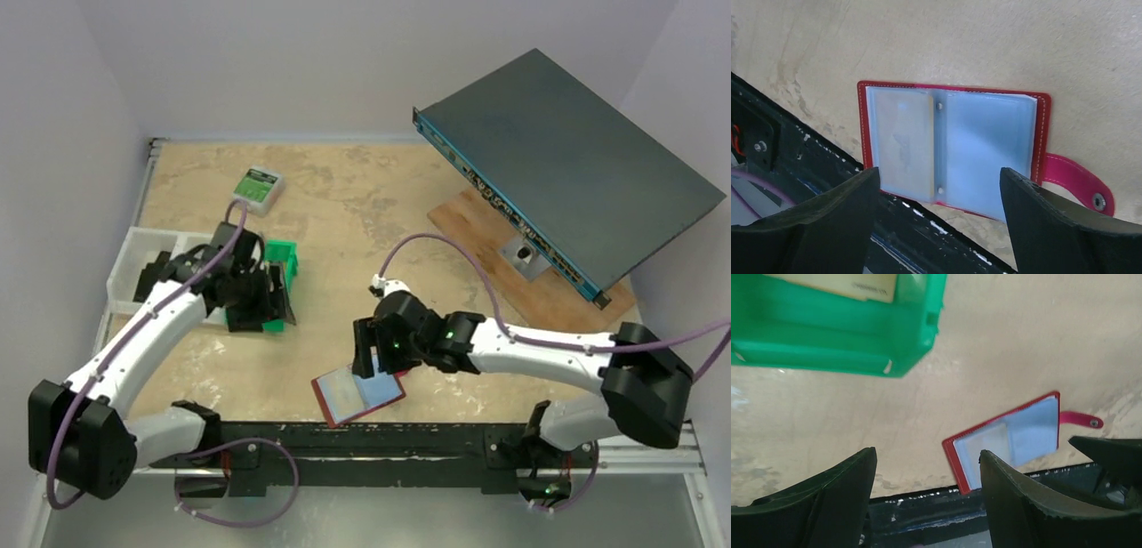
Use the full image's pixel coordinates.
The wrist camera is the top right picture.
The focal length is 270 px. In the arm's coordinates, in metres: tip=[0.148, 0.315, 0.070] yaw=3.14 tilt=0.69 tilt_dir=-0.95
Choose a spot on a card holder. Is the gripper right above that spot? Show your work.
Card holder: pixel (985, 138)
Going straight down, the gripper lands at: (974, 147)
Error right in the picture ≈ 0.008 m
Error up in the picture ≈ 0.007 m
Picture right, in the arm's axes = (cos(yaw), sin(yaw)) = (cos(3.14), sin(3.14)) = (-1.000, 0.002)
Picture up, in the arm's axes = (-sin(yaw), cos(yaw)) = (-0.002, -1.000)
Move = error right × picture right + error up × picture up = 0.008 × (-1.000, 0.002) + 0.007 × (-0.002, -1.000) = (-0.008, -0.007) m
Goal = tip + move = (0.148, 0.315) + (-0.008, -0.007) = (0.140, 0.308) m
Length of the move = √((-0.008)² + (-0.007)²) = 0.011 m
Lined up (within 0.02 m)? 0.011 < 0.02, so yes
